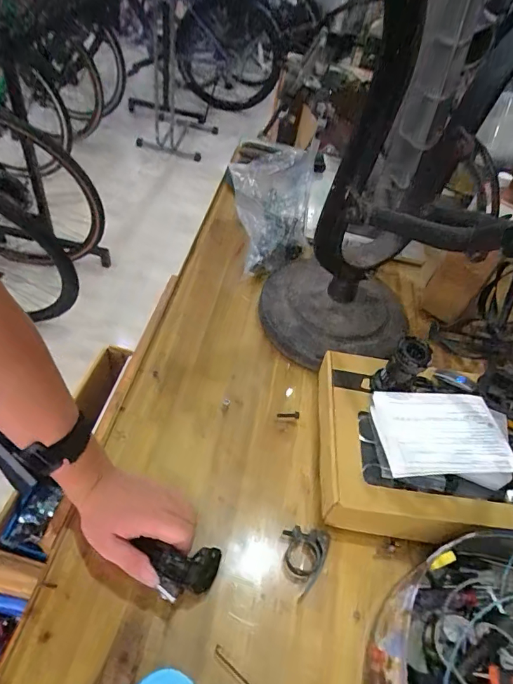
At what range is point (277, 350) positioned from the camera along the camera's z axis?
686mm

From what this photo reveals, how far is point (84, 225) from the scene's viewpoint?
164.6 cm

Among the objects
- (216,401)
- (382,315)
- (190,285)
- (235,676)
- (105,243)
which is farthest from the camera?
(105,243)

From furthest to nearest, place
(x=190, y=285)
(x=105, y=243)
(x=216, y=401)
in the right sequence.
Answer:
(x=105, y=243), (x=190, y=285), (x=216, y=401)

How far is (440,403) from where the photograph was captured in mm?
554

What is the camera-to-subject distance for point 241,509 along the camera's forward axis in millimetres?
523

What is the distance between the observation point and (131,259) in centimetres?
203.0

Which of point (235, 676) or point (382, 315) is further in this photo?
point (382, 315)

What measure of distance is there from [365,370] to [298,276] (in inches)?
8.91

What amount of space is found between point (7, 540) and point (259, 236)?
62.2 centimetres

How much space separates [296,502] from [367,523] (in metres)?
0.088

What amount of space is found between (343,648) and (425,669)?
10.4 cm

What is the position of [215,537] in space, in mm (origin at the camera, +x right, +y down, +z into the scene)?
(-46, 218, 494)

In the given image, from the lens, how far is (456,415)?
1.770 ft

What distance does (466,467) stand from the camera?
48.6cm

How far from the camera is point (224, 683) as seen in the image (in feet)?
1.358

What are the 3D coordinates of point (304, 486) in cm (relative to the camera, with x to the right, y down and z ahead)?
(6.1, 18.3, 55.9)

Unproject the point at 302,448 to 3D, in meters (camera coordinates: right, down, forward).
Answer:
(0.061, 0.142, 0.588)

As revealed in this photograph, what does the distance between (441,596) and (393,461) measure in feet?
0.456

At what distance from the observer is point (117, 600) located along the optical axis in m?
0.444

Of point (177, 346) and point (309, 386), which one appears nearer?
point (309, 386)

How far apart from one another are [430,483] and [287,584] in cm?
19.9

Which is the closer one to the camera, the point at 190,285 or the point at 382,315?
the point at 382,315
